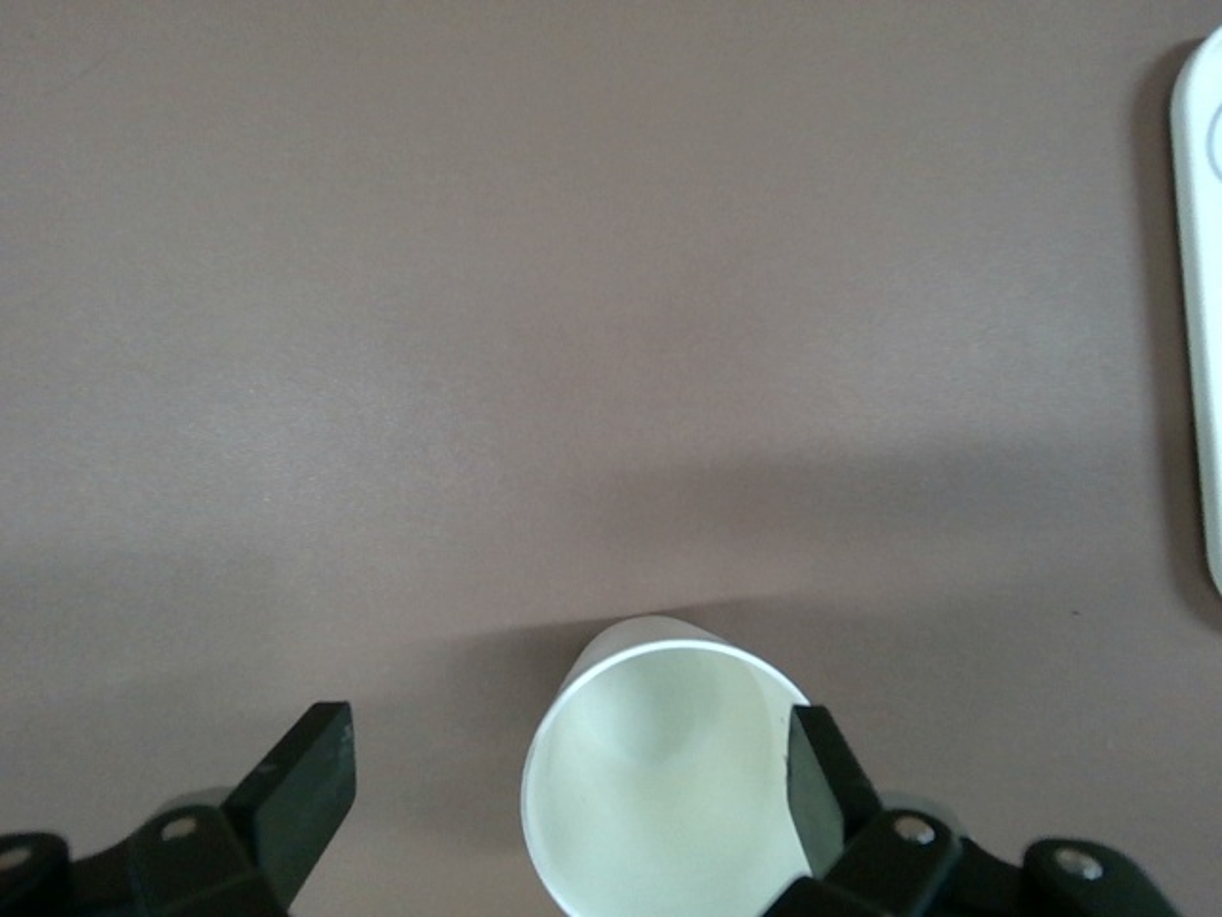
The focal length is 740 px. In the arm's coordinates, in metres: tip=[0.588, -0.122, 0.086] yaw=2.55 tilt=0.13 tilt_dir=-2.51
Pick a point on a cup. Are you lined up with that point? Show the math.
Cup: at (652, 740)
Going straight down, the gripper lands at: (576, 653)
Gap right in the picture ≈ 0.026 m
Gap up in the picture ≈ -0.030 m
Picture right, in the arm's axes = (cos(yaw), sin(yaw)) = (cos(2.55), sin(2.55)) = (-0.830, 0.558)
Picture up, in the arm's axes = (-sin(yaw), cos(yaw)) = (-0.558, -0.830)
Move = gap right × picture right + gap up × picture up = 0.026 × (-0.830, 0.558) + (-0.030) × (-0.558, -0.830) = (-0.005, 0.039) m
Target = tip + move = (0.588, -0.122) + (-0.005, 0.039) = (0.583, -0.083) m
Distance to move = √((-0.005)² + 0.039²) = 0.039 m
Lined up (within 0.02 m)? 0.039 ≥ 0.02, so no
